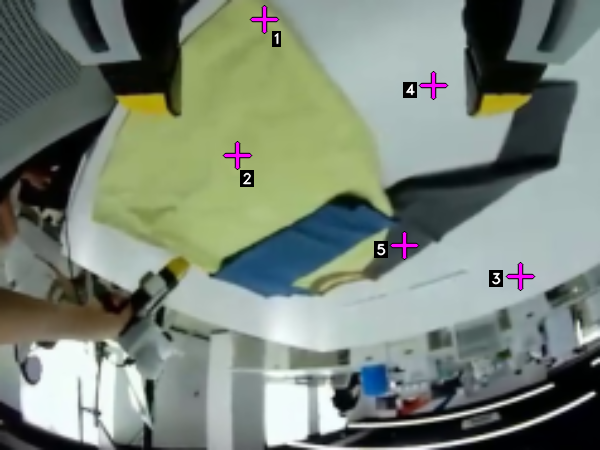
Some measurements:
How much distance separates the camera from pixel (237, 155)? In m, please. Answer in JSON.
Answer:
{"estimate_m": 0.238}
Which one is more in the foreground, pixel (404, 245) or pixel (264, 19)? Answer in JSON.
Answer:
{"estimate": "pixel (264, 19)"}
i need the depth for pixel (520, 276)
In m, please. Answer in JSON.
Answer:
{"estimate_m": 0.501}
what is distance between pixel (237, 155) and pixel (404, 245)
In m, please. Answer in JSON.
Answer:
{"estimate_m": 0.260}
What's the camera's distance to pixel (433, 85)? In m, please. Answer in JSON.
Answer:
{"estimate_m": 0.168}
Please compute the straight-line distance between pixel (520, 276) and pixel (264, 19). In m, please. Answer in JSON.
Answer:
{"estimate_m": 0.767}
